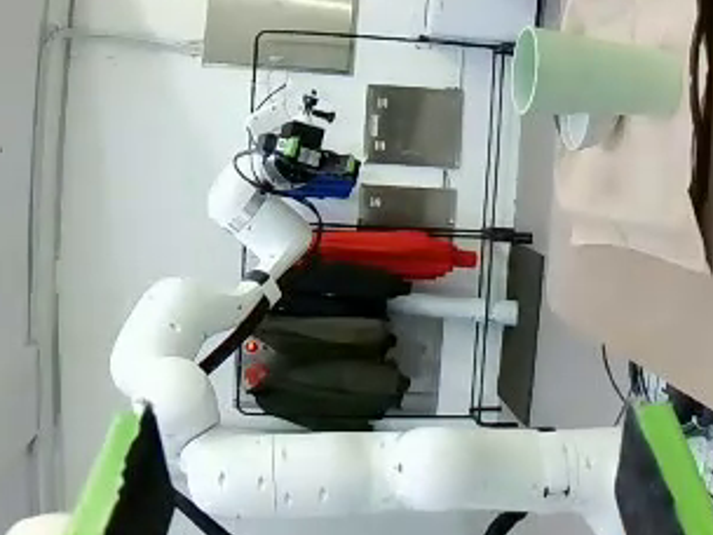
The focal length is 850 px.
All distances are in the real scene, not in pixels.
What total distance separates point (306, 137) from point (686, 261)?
0.613m

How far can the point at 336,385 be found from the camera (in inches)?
162.42

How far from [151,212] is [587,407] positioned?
233.4 centimetres

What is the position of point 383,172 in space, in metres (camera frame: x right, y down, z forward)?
(0.139, -0.491, 4.388)

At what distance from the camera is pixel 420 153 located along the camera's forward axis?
439.6 centimetres

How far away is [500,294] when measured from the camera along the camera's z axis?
14.708 feet

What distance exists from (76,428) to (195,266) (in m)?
1.091

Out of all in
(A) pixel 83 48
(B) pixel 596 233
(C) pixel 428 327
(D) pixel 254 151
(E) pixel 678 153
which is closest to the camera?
(E) pixel 678 153

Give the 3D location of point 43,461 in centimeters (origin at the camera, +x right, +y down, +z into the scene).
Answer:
(-159.0, 100.2, 407.2)

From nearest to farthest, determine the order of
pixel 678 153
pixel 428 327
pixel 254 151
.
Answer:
pixel 678 153 → pixel 254 151 → pixel 428 327

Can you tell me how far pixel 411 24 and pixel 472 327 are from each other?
1.645 m

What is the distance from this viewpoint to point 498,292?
449.0cm

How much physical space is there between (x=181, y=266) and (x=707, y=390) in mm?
3765

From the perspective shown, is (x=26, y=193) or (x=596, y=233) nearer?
(x=596, y=233)

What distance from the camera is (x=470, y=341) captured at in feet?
14.954

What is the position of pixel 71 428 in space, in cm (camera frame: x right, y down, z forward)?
(-150.9, 86.7, 430.2)

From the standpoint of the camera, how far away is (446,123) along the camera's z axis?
4.392 meters

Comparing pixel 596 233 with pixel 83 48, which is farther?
pixel 83 48

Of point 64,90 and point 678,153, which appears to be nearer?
point 678,153

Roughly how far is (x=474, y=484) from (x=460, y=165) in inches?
139.48

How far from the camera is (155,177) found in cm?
422.8

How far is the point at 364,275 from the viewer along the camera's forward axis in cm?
423.9

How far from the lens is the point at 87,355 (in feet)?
14.029
